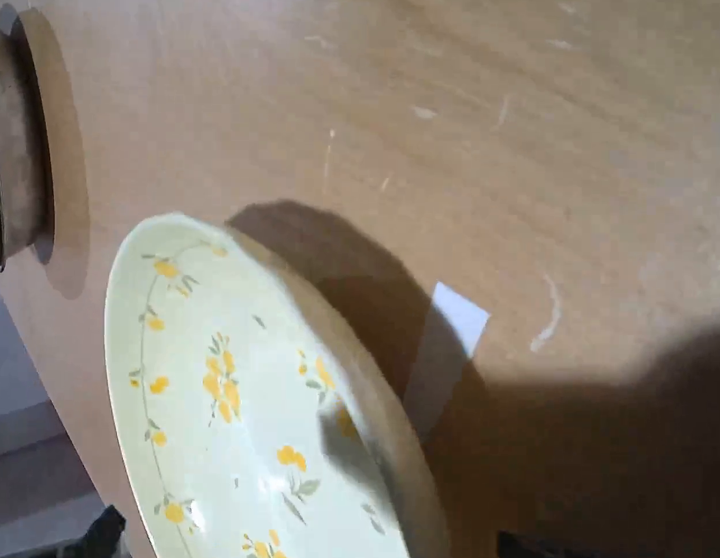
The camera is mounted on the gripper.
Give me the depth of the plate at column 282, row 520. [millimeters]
187 mm.
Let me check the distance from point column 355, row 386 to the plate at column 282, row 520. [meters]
Best guess: 0.109 m.
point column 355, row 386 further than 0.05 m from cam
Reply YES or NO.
YES
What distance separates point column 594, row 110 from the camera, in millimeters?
96 mm from the camera.
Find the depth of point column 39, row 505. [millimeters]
1698 mm or so.
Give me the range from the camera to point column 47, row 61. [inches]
13.2 in, roughly.
